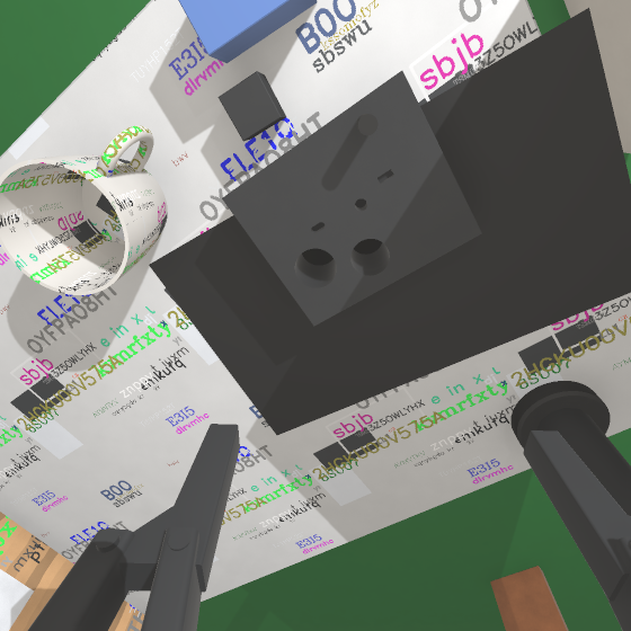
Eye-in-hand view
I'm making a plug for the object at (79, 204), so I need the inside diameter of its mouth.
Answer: 0.088 m
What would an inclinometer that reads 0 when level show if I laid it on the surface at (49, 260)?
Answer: 88 deg
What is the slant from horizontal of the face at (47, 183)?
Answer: 85 deg
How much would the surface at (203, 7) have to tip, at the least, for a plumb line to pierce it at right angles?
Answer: 0 deg
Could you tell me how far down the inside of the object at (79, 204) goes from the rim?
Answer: 0.091 m
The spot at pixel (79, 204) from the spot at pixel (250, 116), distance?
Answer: 0.177 m
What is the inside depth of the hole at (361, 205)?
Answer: 0.013 m
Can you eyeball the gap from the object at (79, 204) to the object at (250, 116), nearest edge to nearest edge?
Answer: 0.055 m
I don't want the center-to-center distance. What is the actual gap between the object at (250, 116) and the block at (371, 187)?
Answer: 0.021 m
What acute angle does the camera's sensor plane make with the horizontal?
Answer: 26 deg
